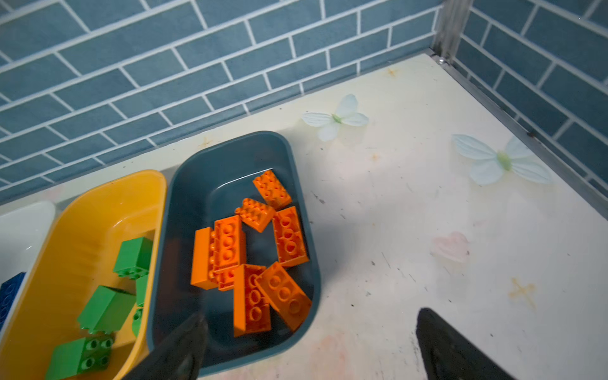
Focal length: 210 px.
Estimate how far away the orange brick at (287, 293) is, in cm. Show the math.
Physical span ≈ 3.3 cm
Edge pixels: (272, 307), (297, 285)
Span in the image = sqrt((297 - 272)^2 + (307 - 285)^2) = 33 px
Depth = focal length * physical span / span in the image = 210 * 3.3 / 33 = 21.0 cm
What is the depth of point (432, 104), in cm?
35.0
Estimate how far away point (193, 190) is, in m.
0.306
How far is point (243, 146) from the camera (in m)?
0.303
